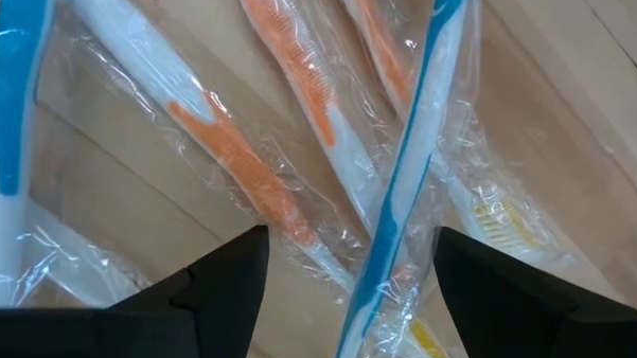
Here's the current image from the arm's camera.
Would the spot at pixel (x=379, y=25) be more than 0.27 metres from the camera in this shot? no
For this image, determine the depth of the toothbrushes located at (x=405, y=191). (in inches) Roughly 4.0 inches.
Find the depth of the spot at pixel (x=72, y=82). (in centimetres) About 9.9 centimetres from the camera.
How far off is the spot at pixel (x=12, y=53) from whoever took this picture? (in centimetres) The spot at pixel (x=12, y=53) sits about 8.0 centimetres away.
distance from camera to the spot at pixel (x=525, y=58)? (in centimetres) Roughly 12.4 centimetres from the viewpoint.
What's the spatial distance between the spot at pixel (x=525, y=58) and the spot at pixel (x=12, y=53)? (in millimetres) Looks like 154 millimetres.
